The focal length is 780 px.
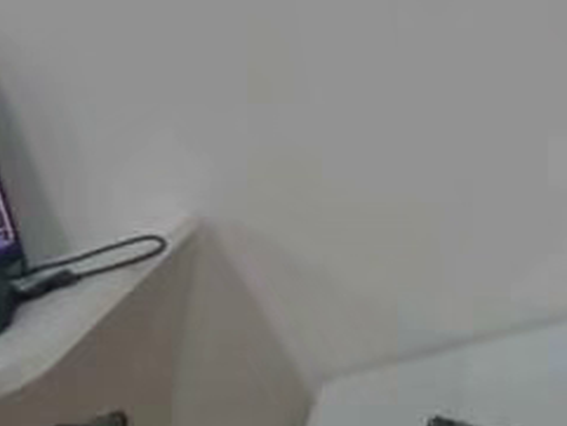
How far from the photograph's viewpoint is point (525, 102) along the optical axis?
684 millimetres

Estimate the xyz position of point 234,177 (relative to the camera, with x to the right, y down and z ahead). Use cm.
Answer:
(-4.9, -3.4, 75.2)

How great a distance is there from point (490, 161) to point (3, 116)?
1.587 ft

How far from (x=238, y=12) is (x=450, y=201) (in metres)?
0.260

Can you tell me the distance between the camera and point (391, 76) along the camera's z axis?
2.304 ft

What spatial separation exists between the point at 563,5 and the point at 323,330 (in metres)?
0.364

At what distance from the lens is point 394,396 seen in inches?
27.12

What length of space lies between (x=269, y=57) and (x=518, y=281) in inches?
12.12

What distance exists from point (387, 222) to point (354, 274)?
0.060 metres

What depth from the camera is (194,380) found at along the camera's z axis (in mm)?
809

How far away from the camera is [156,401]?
824 mm

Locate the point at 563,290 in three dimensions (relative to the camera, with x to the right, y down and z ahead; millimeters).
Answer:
(254, 71, 711)

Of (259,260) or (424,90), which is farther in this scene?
(259,260)

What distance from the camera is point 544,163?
2.269 feet

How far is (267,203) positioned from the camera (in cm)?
75.1

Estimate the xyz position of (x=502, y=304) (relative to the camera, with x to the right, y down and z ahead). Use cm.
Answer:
(20.3, 8.6, 72.6)

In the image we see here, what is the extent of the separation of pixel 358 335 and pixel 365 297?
40 millimetres

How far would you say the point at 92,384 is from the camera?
2.744 ft

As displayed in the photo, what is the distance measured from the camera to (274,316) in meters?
0.775

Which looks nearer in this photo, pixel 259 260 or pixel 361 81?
pixel 361 81
